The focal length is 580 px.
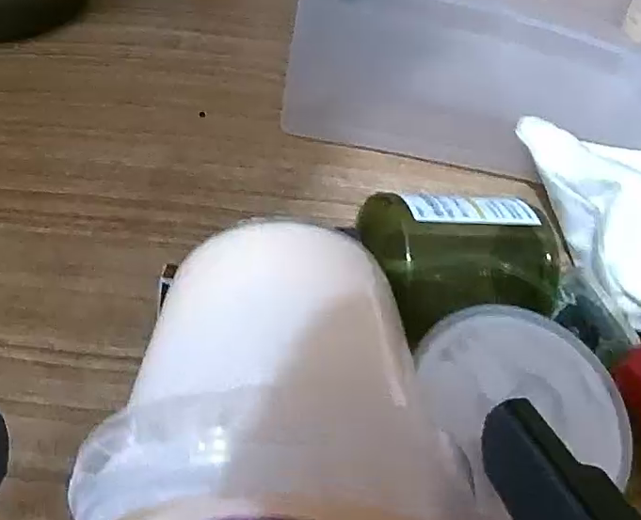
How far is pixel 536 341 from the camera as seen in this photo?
0.142 meters

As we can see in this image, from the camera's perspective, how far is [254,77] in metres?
0.249

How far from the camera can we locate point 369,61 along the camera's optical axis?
19.6 centimetres

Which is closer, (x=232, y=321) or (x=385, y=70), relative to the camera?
(x=232, y=321)

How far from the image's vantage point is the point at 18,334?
141 mm

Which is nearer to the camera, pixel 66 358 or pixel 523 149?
pixel 66 358

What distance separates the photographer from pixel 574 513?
0.245 feet

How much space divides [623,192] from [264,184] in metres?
0.123

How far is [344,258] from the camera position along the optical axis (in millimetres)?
115

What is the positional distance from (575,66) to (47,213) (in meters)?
0.193

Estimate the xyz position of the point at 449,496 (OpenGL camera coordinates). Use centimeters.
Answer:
(2.1, -3.6, -8.3)

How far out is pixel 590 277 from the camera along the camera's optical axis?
0.172 m

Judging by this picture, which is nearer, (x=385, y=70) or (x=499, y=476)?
(x=499, y=476)

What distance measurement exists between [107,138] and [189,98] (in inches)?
1.69

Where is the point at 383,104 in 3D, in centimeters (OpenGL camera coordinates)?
(2.4, 5.8, -21.2)

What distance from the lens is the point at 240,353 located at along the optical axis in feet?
0.300

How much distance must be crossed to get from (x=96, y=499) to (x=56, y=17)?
0.240m

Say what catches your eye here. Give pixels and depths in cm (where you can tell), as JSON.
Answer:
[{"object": "smaller clear-lidded pot", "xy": [539, 362]}, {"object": "white plastic tub", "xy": [264, 433], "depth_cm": 7.7}, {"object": "dark green jar", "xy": [462, 250], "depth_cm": 14.6}]
